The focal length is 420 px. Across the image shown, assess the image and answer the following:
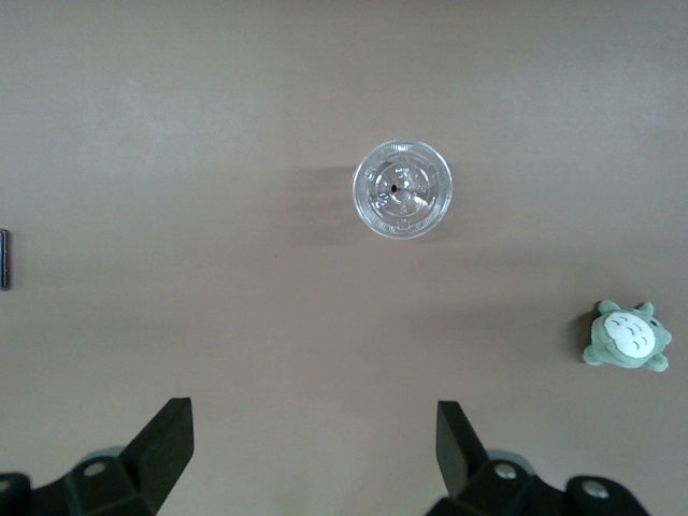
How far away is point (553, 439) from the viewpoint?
0.631m

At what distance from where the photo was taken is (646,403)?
2.032ft

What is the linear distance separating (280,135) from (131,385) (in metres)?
0.421

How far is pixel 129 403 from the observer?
615mm

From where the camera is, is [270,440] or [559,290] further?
[270,440]

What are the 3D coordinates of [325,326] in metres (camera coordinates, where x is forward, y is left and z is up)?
(0.591, 0.031, -0.094)

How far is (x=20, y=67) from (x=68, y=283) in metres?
0.281

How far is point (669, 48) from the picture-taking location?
515 millimetres

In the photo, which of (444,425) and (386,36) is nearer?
(444,425)

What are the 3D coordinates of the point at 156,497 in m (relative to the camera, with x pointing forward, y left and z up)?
(0.120, 0.055, -0.069)

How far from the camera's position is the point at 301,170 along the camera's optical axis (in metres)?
0.545

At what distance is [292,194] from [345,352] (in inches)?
9.27

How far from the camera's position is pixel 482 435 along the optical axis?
0.630m

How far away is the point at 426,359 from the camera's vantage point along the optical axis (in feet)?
1.977

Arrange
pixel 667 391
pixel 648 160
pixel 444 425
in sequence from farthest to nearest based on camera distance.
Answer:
1. pixel 667 391
2. pixel 648 160
3. pixel 444 425

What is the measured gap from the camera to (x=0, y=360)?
1.966ft

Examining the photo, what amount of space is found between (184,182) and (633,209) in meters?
0.603

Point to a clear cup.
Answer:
(402, 188)

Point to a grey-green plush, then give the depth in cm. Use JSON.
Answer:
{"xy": [627, 335], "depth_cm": 53.1}
